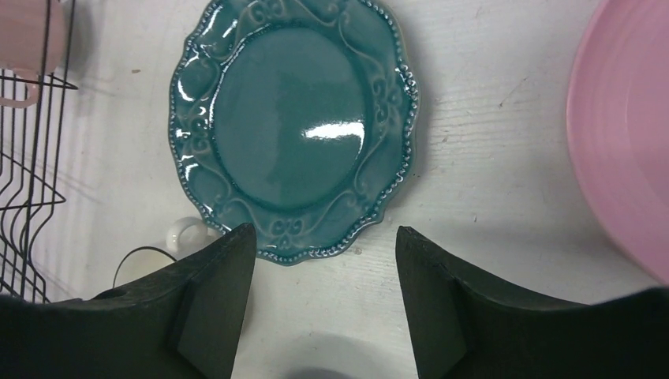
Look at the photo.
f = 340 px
> If this image is rotated 90 degrees counterclockwise, would the pink mug end up below or above the gripper?
(A) below
(B) above
A
> In an image editor, if I drag the gripper horizontally until it overlaps the pink mug, which direction, right or left, do I drag?
(A) left
(B) right
A
> Which way should the camera pan to bring the rack at pixel x=31, y=185 to the middle of the frame: left or right?
(A) left
(B) right
A
